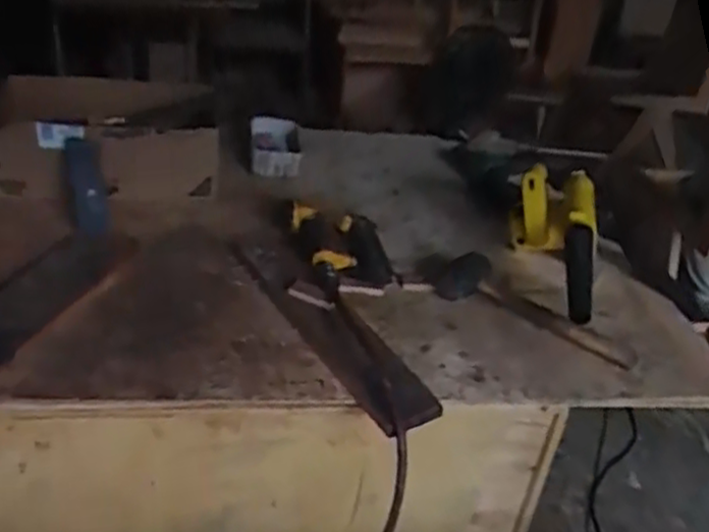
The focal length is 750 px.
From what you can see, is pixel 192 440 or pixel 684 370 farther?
pixel 684 370

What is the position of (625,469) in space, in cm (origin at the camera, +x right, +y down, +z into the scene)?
(73.9, 55.3, 204.3)

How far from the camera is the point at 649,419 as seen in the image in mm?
2229

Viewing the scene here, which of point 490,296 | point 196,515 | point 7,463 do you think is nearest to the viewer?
point 7,463

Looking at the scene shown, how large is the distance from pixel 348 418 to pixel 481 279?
1.134ft

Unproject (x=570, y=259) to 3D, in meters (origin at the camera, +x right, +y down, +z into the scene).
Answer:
(0.349, -0.011, 1.208)

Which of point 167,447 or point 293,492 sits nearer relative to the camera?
point 167,447

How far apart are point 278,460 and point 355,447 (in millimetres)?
111

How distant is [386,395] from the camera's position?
961 millimetres

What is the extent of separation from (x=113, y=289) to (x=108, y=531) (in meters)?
0.354

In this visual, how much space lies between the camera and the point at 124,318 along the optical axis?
107.4 cm

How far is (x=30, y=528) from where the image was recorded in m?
1.067

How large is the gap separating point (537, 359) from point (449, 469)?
0.208 metres

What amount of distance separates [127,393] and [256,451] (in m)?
0.214

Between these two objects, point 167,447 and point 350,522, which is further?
point 350,522

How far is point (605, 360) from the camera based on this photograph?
3.606ft

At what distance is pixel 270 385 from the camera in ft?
3.207

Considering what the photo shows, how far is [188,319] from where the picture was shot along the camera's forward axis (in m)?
1.090

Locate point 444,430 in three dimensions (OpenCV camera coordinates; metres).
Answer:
(0.125, 0.228, 1.041)

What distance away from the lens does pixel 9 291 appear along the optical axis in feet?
3.453

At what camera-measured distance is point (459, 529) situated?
120.3cm

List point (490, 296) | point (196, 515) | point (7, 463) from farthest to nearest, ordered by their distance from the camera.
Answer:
point (490, 296) → point (196, 515) → point (7, 463)

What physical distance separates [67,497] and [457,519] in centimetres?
58.6
